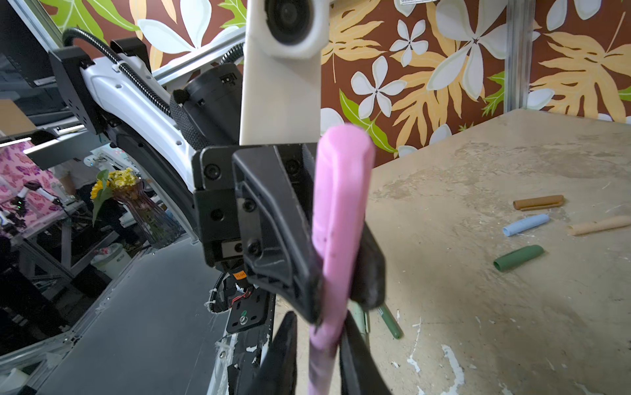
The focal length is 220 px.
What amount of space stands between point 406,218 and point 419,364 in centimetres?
23.8

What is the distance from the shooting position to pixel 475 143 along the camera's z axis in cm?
54.6

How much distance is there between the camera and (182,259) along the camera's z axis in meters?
0.647

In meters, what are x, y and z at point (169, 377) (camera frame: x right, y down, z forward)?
(-0.232, 0.270, 0.352)

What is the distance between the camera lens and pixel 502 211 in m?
0.360

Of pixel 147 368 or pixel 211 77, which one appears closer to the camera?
pixel 211 77

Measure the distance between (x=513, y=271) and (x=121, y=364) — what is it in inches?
25.95

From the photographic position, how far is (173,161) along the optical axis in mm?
262

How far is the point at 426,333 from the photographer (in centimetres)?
26.6

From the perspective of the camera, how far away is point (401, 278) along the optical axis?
33.6cm

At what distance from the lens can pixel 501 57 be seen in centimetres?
59.5

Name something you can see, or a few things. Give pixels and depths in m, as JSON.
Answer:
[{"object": "dark green cap", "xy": [518, 257], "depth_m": 0.285}]

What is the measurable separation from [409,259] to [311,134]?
0.297m

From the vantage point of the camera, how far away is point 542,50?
539 mm

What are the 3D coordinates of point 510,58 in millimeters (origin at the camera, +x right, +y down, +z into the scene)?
(520, -342, 589)

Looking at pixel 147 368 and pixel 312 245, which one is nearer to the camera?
pixel 312 245

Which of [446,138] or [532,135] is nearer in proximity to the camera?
[532,135]

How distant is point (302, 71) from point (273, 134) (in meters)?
0.036
